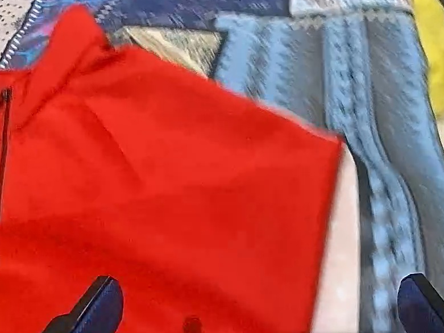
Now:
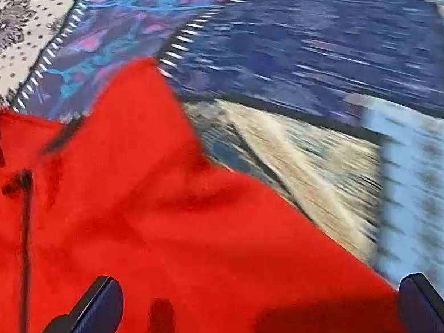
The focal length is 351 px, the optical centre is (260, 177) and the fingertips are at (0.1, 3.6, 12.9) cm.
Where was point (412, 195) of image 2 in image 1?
[241, 54]
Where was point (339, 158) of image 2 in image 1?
[193, 42]
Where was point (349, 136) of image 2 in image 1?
[201, 32]
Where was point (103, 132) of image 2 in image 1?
[54, 50]
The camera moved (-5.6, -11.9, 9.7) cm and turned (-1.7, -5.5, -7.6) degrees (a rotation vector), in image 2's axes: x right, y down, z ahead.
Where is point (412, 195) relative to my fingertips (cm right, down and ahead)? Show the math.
Match in image 1: (241, 54)
Lens distortion: large, but it has little effect on this depth
Without the rotation = (241, 54) rotated by (1.7, 5.5, 7.6) degrees = (292, 43)
Parallax in y = 43 - 195 = -152 px
Pixels from centre = 43 - 177 = -134 px
Depth = (focal length * move down - pixels from centre * move ahead) / parallax = (351 * (-11.9) - (-134) * 9.7) / (-152) = (-4176.9 - (-1299.8)) / (-152) = -2877.1 / (-152) = 18.9 cm
Right of the camera: about 8.8 cm
Down from the camera: about 1.0 cm
From the fingertips = (right, down, depth) - fingertips = (8.8, 1.0, 18.9) - (0.1, 3.6, 12.9) = (8.7, -2.6, 6.0) cm
Between the fingers? no
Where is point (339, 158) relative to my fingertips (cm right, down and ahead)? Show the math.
Match in image 1: (193, 42)
Lens distortion: too large to triangulate
Depth: about 18.4 cm
Right of the camera = (x - centre x) * depth / focal length = (339 - 260) * 18.4 / 351 = 4.1 cm
Down from the camera = (y - centre y) * depth / focal length = (158 - 177) * 18.4 / 351 = -1.0 cm
From the fingertips = (right, down, depth) - fingertips = (4.1, -1.0, 18.4) - (0.1, 3.6, 12.9) = (4.0, -4.6, 5.5) cm
Between the fingers? no
